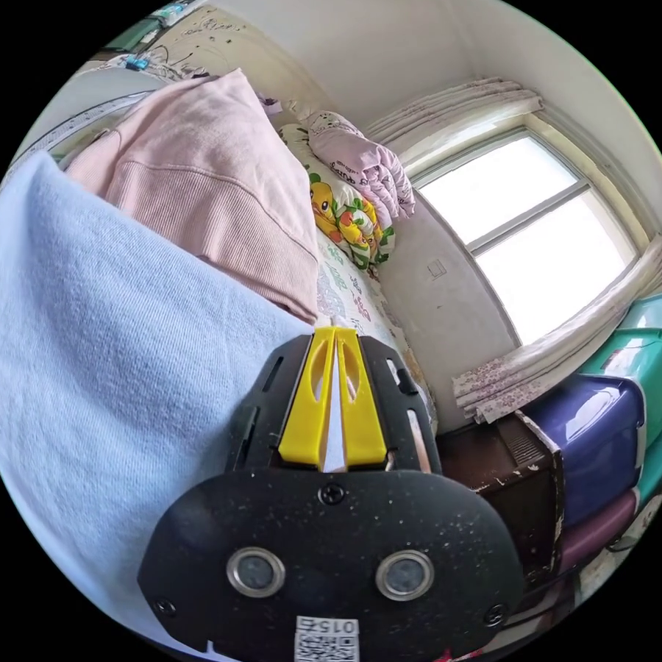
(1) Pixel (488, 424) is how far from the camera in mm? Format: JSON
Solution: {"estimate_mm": 795}
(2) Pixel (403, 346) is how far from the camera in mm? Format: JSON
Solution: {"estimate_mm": 1076}
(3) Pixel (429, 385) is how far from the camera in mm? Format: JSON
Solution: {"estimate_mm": 1106}
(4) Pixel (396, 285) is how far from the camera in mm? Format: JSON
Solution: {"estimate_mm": 1307}
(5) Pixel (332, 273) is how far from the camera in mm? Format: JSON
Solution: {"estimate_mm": 695}
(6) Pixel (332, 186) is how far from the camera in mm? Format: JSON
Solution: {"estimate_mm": 766}
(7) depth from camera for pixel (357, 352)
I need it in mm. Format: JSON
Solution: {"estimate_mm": 98}
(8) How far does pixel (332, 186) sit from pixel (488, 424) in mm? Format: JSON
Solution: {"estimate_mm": 1356}
